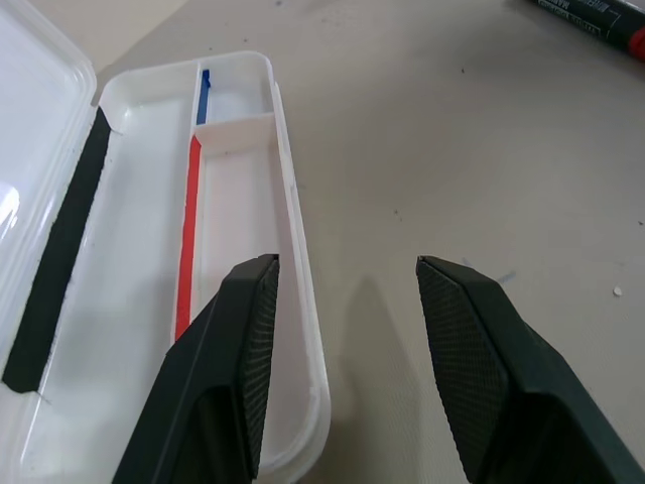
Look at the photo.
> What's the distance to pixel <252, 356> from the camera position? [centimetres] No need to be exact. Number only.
7
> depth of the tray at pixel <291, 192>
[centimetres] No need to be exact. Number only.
15
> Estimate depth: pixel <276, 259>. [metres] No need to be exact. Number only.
0.10
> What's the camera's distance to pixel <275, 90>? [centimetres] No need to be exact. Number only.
19
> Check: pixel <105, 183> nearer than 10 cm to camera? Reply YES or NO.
NO.
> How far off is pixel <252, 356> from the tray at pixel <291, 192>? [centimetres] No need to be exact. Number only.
9
